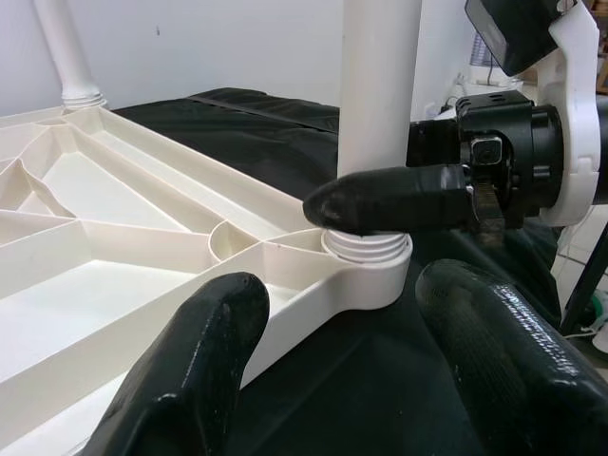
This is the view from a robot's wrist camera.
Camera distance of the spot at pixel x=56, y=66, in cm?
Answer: 45.8 centimetres.
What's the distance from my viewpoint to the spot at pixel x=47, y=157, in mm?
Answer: 376 millimetres.
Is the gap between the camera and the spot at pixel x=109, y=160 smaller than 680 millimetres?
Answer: Yes.
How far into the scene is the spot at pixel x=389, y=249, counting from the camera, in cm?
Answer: 19.1 centimetres.
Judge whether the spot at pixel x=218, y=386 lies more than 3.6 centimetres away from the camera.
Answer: Yes.
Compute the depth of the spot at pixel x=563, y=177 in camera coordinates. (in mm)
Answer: 148 millimetres.
